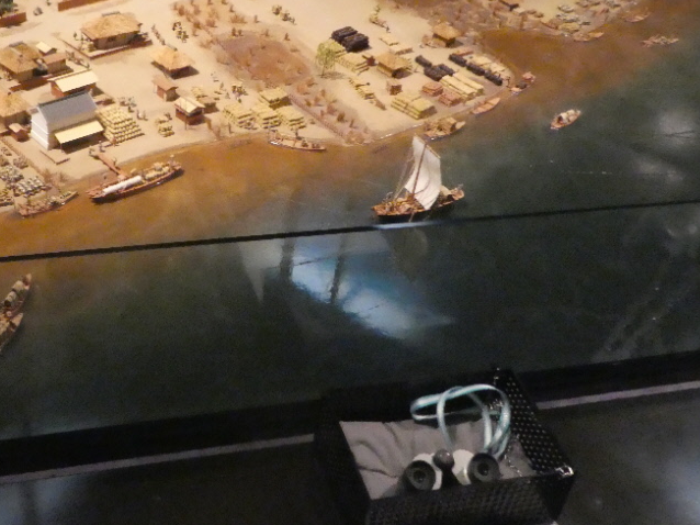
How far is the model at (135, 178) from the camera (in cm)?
139.2
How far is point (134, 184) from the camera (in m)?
1.377
